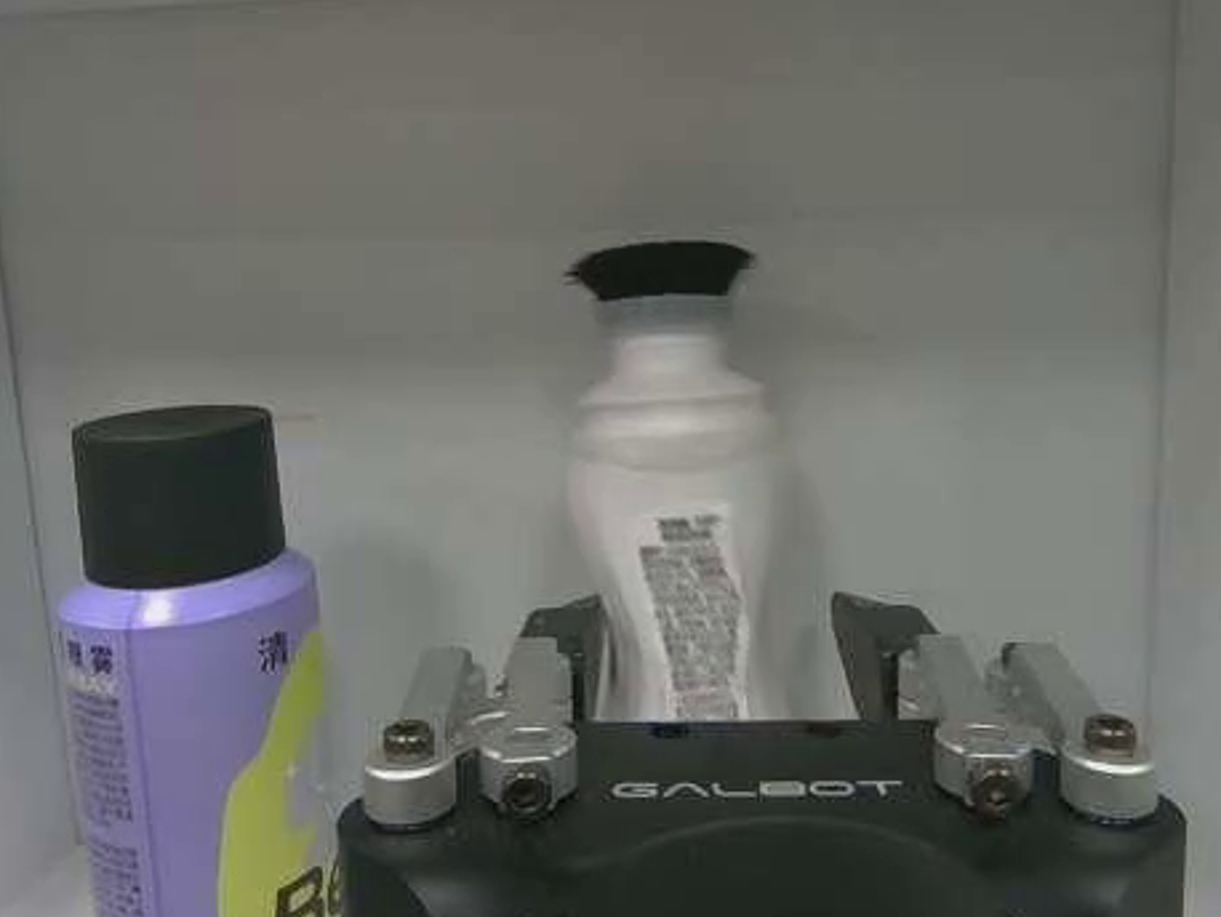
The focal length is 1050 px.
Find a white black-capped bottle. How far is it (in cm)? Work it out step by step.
Position in the image: (667, 497)
Edge pixels: (568, 484), (774, 477)
Span in pixels = sqrt((774 - 568)**2 + (484 - 477)**2) = 206 px
Physical span ~ 3.7 cm
Depth = focal length * physical span / span in pixels = 1050 * 3.7 / 206 = 18.9 cm
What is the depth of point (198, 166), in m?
0.238
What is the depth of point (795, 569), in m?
0.242
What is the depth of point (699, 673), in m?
0.182
